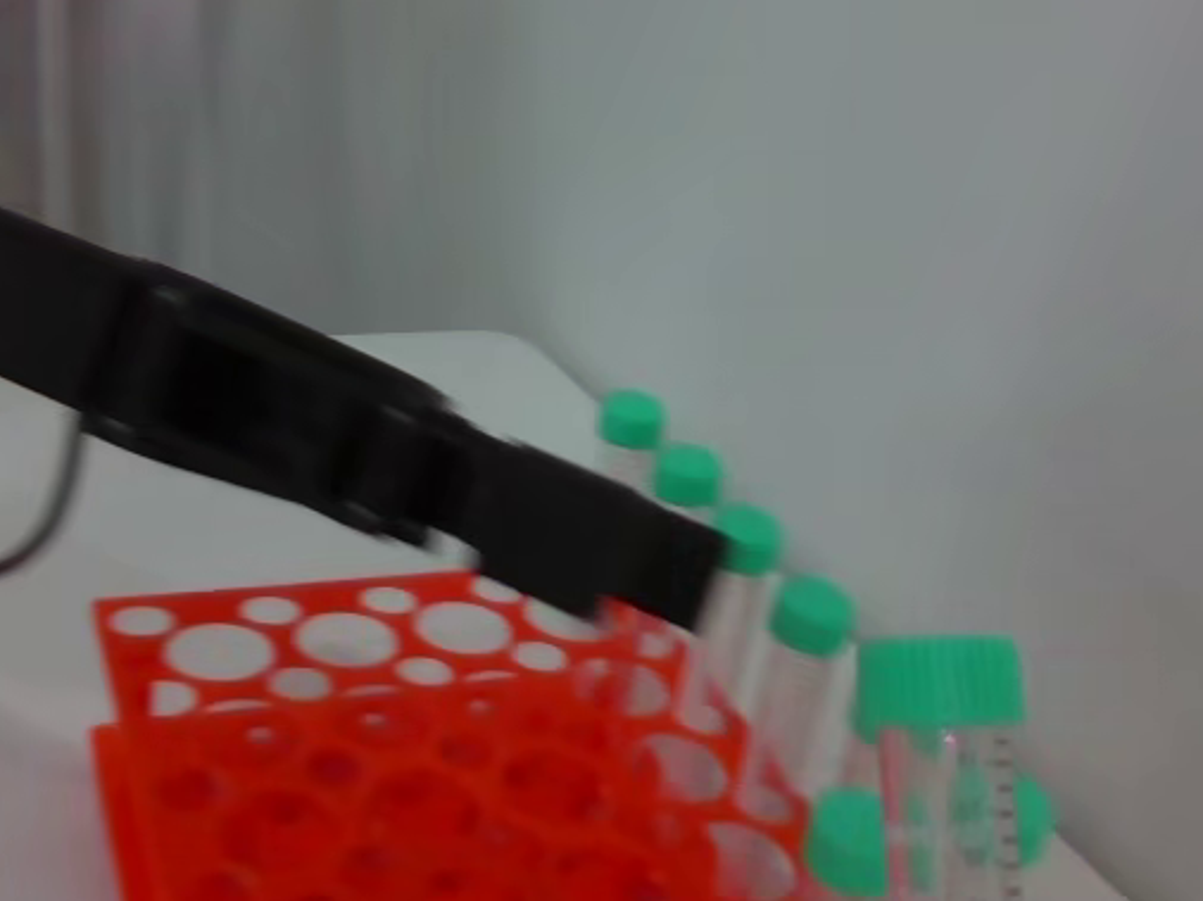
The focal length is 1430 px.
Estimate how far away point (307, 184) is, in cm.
103.8
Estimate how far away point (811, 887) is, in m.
0.29
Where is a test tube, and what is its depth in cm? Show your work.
Position in the image: (814, 614)
Opposite edges: (762, 688), (823, 708)
Apparent size = √((823 − 762)² + (708 − 688)²) = 64 px
True size ≈ 1.6 cm
Distance from the camera = focal length × true size / apparent size = 1430 × 1.6 / 64 = 35.8 cm
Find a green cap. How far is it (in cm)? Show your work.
Position in the image: (845, 840)
Opposite edges: (847, 790), (847, 895)
Apparent size = 895 − 790 = 105 px
True size ≈ 2.0 cm
Distance from the camera = focal length × true size / apparent size = 1430 × 2.0 / 105 = 27.2 cm
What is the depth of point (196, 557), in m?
0.54
